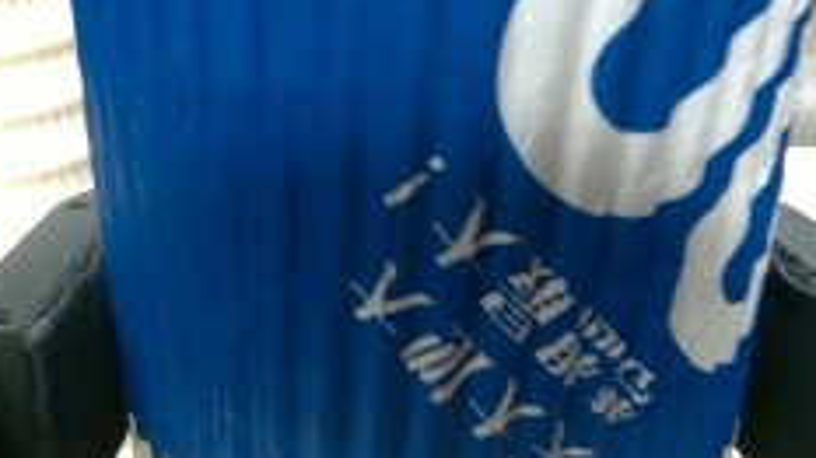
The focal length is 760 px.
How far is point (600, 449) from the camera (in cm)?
5.9
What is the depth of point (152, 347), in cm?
6.3
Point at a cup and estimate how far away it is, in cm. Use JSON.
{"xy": [418, 204], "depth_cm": 5.0}
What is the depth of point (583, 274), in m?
0.05
